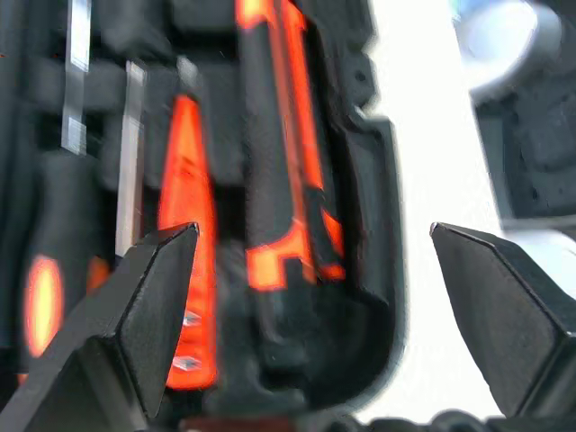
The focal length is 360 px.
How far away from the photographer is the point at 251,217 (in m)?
0.120

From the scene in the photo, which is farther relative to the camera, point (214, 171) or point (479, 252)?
point (214, 171)

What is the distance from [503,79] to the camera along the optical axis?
1.135 feet

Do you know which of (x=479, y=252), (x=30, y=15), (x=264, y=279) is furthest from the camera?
(x=30, y=15)

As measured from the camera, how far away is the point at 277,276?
0.367ft

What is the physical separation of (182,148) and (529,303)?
0.111 m

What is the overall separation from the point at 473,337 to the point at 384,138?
0.255ft

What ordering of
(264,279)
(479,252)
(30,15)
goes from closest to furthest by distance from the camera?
(479,252), (264,279), (30,15)

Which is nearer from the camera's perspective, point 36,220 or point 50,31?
point 36,220

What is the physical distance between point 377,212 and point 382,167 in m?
0.018

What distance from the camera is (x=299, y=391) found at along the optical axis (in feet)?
0.372

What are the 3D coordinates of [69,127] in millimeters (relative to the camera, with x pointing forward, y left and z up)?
(128, 79, 33)

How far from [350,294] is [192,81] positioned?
10.1cm

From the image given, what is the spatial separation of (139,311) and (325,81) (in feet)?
0.379

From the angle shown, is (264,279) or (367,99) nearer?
(264,279)

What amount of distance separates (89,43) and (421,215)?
152mm

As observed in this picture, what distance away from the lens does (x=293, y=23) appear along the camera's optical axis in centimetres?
14.6

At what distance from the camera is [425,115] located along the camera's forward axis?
0.549 feet

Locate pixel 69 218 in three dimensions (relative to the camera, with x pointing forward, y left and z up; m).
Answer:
(0.118, 0.073, 0.000)

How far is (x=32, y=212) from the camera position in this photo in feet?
0.392

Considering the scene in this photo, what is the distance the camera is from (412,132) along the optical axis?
16.4 centimetres

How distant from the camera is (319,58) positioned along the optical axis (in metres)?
0.147

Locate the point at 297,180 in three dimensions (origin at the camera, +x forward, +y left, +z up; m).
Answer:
(0.124, -0.003, 0.013)
